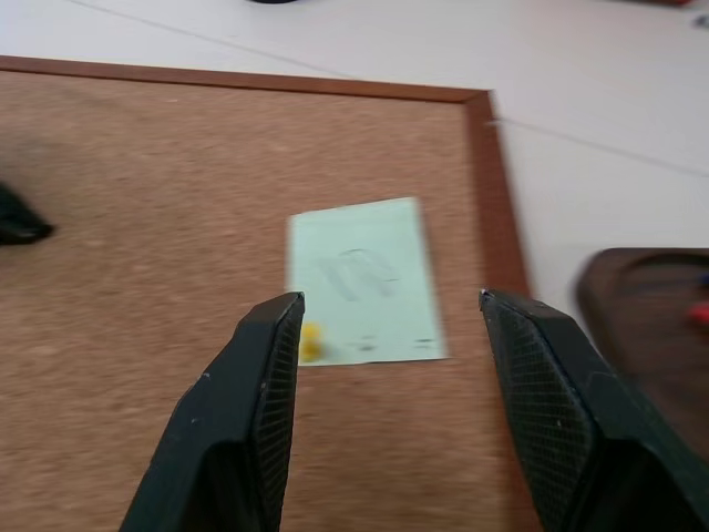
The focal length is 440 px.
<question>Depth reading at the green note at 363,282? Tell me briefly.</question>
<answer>Estimated at 157 millimeters.</answer>
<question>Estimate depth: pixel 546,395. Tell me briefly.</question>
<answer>Close to 69 millimeters.</answer>
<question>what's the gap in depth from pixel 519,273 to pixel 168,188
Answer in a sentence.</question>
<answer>That's about 34 millimeters.</answer>
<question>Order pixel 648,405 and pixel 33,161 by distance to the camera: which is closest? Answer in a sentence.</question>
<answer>It's pixel 648,405.</answer>
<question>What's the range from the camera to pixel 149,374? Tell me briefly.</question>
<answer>Approximately 133 millimeters.</answer>
